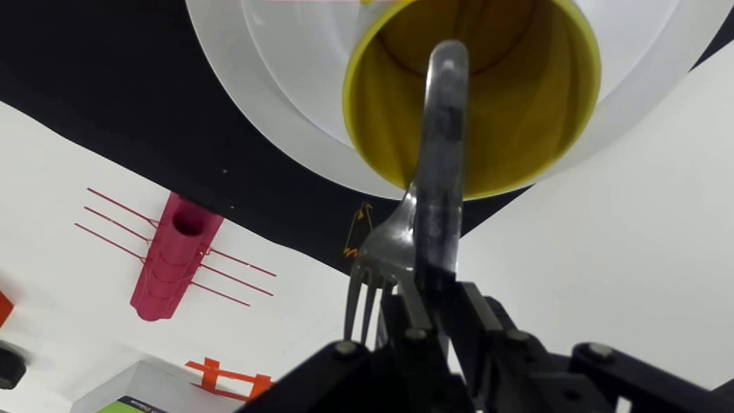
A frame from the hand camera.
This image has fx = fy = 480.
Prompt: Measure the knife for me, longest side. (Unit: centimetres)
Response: Approximately 8.0 centimeters

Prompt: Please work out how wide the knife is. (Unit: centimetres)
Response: Approximately 1.5 centimeters

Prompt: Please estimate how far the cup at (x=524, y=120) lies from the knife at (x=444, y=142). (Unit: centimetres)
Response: Approximately 6.1 centimeters

